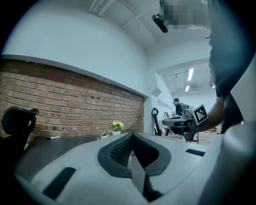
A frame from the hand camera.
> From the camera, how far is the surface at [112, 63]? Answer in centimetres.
70 cm.
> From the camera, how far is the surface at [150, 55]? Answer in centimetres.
154 cm.
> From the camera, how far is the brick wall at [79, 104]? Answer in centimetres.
53 cm.
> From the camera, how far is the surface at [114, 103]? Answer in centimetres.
84 cm.
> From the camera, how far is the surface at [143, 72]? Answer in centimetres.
130 cm.
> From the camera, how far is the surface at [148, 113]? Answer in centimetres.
132 cm.
